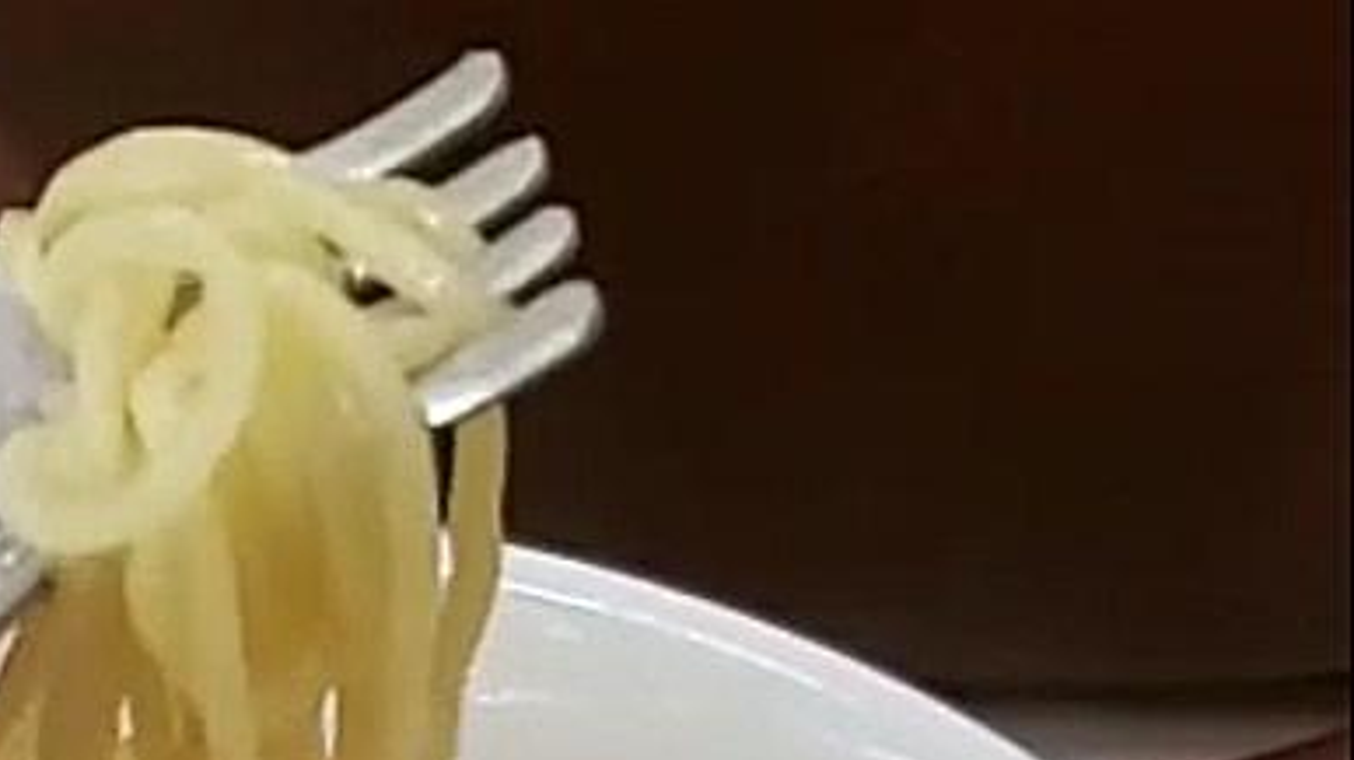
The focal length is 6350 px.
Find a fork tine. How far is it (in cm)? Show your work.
Pixel: (418, 120)
Edge pixels: (320, 173), (505, 71)
Size in pixels = sqrt((505 - 320)**2 + (173 - 71)**2) = 211 px
True size ~ 1.3 cm
Depth = focal length * true size / size in pixels = 6350 * 1.3 / 211 = 39.1 cm
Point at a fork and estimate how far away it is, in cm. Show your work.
Pixel: (491, 215)
Edge pixels: (425, 82), (540, 380)
Size in pixels = sqrt((540 - 425)**2 + (380 - 82)**2) = 319 px
True size ~ 2.0 cm
Depth = focal length * true size / size in pixels = 6350 * 2.0 / 319 = 39.8 cm
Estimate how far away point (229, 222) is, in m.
0.390
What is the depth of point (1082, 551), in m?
0.561
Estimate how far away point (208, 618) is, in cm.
38.2
